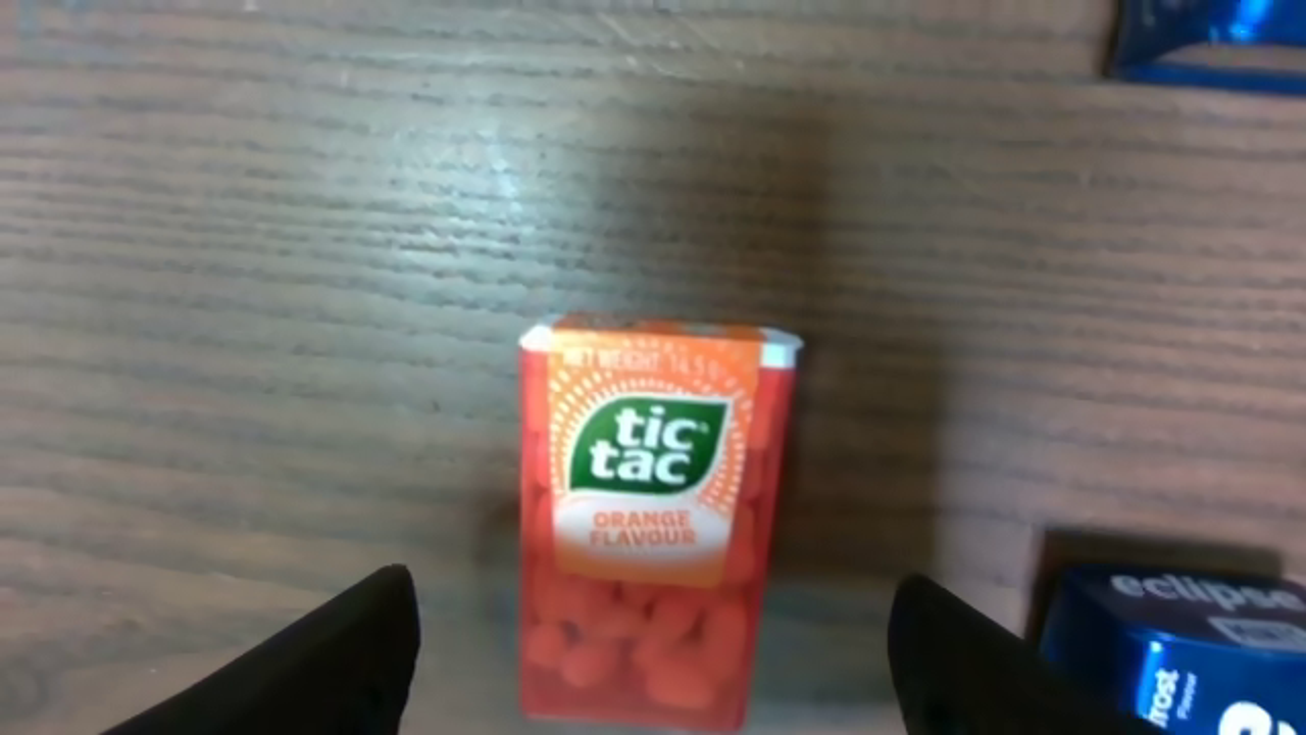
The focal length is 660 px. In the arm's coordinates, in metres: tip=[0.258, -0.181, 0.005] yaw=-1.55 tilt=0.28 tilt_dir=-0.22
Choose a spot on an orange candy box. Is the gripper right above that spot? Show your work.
Orange candy box: pixel (656, 397)
Spot straight below the gripper: (640, 614)
Error right in the image ~ 0.002 m
Error up in the image ~ 0.033 m
Image right, in the arm's axes = (cos(yaw), sin(yaw)) = (cos(-1.55), sin(-1.55)) = (0.021, -1.000)
Image up, in the arm's axes = (-sin(yaw), cos(yaw)) = (1.000, 0.021)
Move = error right * image right + error up * image up = 0.002 * (0.021, -1.000) + 0.033 * (1.000, 0.021) = (0.033, -0.001) m
Target = tip + move = (0.258, -0.181) + (0.033, -0.001) = (0.291, -0.182) m
Length of the move = sqrt(0.033**2 + (-0.001)**2) = 0.033 m
Lined up (within 0.02 m)? 0.033 >= 0.02, so no
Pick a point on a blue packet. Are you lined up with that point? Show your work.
Blue packet: pixel (1176, 31)
Spot straight below the gripper: (640, 614)
Error right in the image ~ 0.070 m
Error up in the image ~ 0.081 m
Image right, in the arm's axes = (cos(yaw), sin(yaw)) = (cos(-1.55), sin(-1.55)) = (0.021, -1.000)
Image up, in the arm's axes = (-sin(yaw), cos(yaw)) = (1.000, 0.021)
Move = error right * image right + error up * image up = 0.070 * (0.021, -1.000) + 0.081 * (1.000, 0.021) = (0.082, -0.068) m
Target = tip + move = (0.258, -0.181) + (0.082, -0.068) = (0.340, -0.249) m
Length of the move = sqrt(0.082**2 + (-0.068)**2) = 0.107 m
Lined up (within 0.02 m)? 0.107 >= 0.02, so no
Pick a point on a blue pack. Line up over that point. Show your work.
Blue pack: pixel (1176, 644)
Spot straight below the gripper: (640, 614)
Error right in the image ~ 0.070 m
Error up in the image ~ 0.002 m
Image right, in the arm's axes = (cos(yaw), sin(yaw)) = (cos(-1.55), sin(-1.55)) = (0.021, -1.000)
Image up, in the arm's axes = (-sin(yaw), cos(yaw)) = (1.000, 0.021)
Move = error right * image right + error up * image up = 0.070 * (0.021, -1.000) + 0.002 * (1.000, 0.021) = (0.003, -0.070) m
Target = tip + move = (0.258, -0.181) + (0.003, -0.070) = (0.261, -0.251) m
Length of the move = sqrt(0.003**2 + (-0.070)**2) = 0.070 m
Already lined up (within 0.02 m)? 0.070 >= 0.02, so no
